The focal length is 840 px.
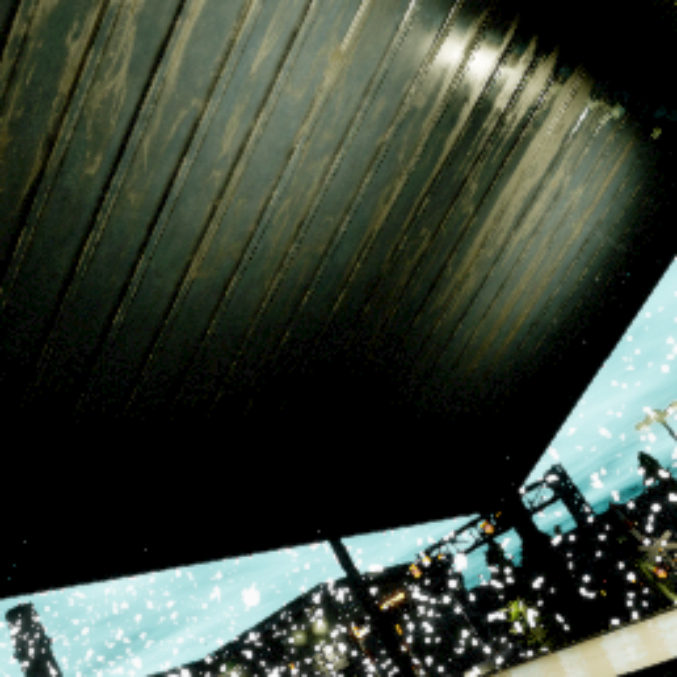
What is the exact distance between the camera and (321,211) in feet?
21.5

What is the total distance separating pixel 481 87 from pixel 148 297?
11.3 feet

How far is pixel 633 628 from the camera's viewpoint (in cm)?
522

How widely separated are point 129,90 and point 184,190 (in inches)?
33.4

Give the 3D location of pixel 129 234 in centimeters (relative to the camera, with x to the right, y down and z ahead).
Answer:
(-135, -65, 516)

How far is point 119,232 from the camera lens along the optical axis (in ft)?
16.7

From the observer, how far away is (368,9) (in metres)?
5.82

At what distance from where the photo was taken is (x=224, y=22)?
16.1 ft

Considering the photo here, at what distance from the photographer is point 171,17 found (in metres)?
4.62

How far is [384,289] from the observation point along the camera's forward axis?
310 inches

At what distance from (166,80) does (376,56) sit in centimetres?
185

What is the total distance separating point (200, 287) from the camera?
5930mm

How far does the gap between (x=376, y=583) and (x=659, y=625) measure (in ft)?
251

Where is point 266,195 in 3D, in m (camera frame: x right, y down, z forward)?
(-0.57, -1.00, 5.97)

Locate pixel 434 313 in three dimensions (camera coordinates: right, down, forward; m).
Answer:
(0.85, -0.24, 8.85)

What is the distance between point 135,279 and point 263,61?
1572 millimetres

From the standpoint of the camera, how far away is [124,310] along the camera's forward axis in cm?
546

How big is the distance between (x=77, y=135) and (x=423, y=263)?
14.0 ft
